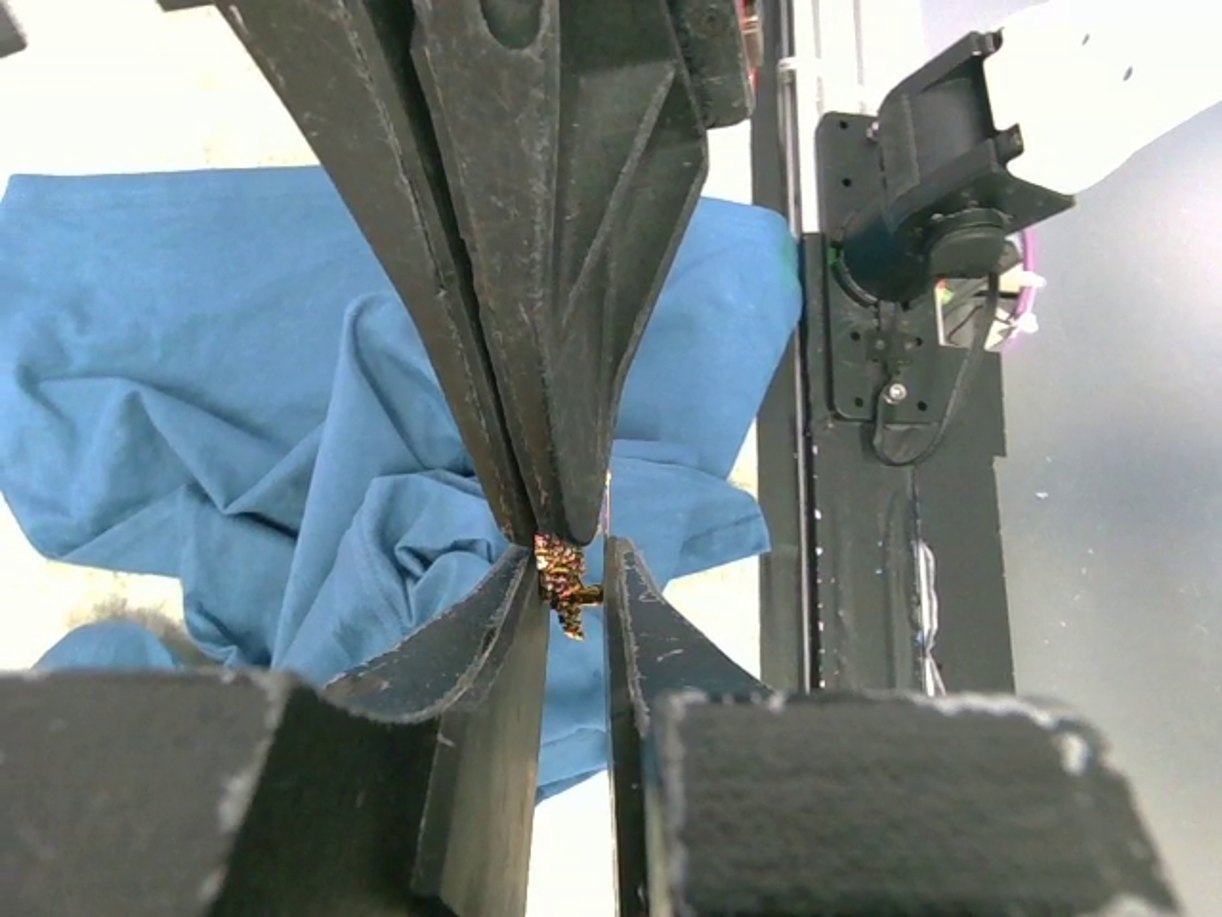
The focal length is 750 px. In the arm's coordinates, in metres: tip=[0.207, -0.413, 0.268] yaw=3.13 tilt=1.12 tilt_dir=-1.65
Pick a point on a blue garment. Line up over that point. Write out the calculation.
Blue garment: at (226, 425)
Where the gripper would land: (578, 552)
Gap right in the image ≈ -0.156 m
Gap up in the image ≈ 0.085 m
Image right, in the arm's axes = (cos(yaw), sin(yaw)) = (cos(3.13), sin(3.13)) = (-1.000, 0.012)
Image up, in the arm's axes = (-sin(yaw), cos(yaw)) = (-0.012, -1.000)
Move = gap right × image right + gap up × image up = -0.156 × (-1.000, 0.012) + 0.085 × (-0.012, -1.000) = (0.155, -0.087) m
Target = tip + move = (0.207, -0.413) + (0.155, -0.087) = (0.362, -0.500) m
Distance to move = √(0.155² + (-0.087)²) = 0.178 m
Lined up before the move (within 0.02 m)? 0.178 ≥ 0.02, so no
